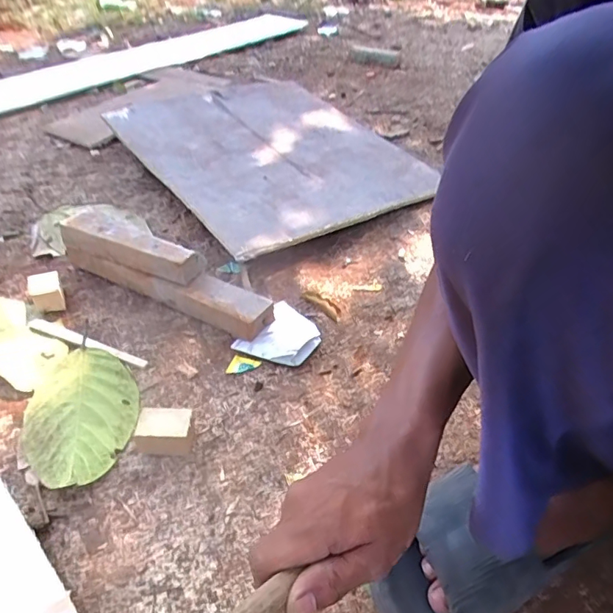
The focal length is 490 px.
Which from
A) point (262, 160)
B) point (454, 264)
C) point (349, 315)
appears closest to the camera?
point (454, 264)

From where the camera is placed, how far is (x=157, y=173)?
90.9 centimetres

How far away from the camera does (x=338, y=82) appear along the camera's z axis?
57.14 inches

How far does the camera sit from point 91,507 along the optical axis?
492mm

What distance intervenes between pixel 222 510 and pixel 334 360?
0.767 feet

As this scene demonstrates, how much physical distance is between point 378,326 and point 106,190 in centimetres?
61.2

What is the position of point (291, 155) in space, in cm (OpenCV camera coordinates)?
(-3.0, -30.6, 100.0)

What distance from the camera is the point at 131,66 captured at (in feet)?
4.820

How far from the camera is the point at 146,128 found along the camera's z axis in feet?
3.408

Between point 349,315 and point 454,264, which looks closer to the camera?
point 454,264

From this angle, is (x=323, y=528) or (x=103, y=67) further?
(x=103, y=67)

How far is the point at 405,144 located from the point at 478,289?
39.91 inches

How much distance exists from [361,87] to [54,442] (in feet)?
4.060

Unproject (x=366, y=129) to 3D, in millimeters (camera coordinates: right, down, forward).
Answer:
(144, -424, 1186)

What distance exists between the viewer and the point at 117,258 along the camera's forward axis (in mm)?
702

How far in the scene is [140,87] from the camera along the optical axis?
1380 millimetres

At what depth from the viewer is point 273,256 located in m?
0.774

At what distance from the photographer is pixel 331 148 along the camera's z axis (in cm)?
104.8

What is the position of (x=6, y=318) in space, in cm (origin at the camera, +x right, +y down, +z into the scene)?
(-40.9, 1.7, 67.5)

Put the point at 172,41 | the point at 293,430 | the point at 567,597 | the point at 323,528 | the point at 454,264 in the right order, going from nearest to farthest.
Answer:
the point at 454,264, the point at 323,528, the point at 567,597, the point at 293,430, the point at 172,41

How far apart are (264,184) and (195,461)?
0.544m

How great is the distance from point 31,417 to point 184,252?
271 mm

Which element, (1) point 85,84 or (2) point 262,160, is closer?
(2) point 262,160
